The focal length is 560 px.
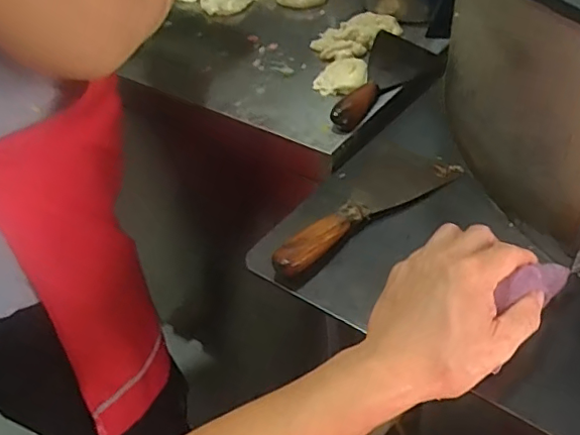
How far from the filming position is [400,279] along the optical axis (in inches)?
15.43

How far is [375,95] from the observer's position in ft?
2.00

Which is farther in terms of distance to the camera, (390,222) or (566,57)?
(390,222)

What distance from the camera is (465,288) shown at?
1.140 feet

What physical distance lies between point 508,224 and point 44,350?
0.46m

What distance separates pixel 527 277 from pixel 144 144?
0.83 metres

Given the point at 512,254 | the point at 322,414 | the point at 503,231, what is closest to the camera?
the point at 322,414

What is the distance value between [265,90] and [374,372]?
0.39 metres

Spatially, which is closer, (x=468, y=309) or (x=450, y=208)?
(x=468, y=309)

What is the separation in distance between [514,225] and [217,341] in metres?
1.01

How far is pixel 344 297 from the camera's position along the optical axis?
1.516 feet

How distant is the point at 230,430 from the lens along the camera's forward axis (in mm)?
340

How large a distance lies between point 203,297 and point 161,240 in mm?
180

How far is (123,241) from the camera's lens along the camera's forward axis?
63.2cm

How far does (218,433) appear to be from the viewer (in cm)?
34.1

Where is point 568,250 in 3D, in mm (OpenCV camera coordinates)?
(224, 27, 420)

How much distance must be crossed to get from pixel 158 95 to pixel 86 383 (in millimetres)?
551

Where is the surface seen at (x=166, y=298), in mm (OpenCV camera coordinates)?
(-266, 182, 1295)

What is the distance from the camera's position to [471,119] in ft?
1.66

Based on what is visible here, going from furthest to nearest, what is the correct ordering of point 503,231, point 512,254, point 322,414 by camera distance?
point 503,231 > point 512,254 > point 322,414

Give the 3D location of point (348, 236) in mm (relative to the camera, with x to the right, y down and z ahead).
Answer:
(53, 17, 480)

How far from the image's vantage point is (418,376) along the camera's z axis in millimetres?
338

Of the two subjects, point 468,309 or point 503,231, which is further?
point 503,231
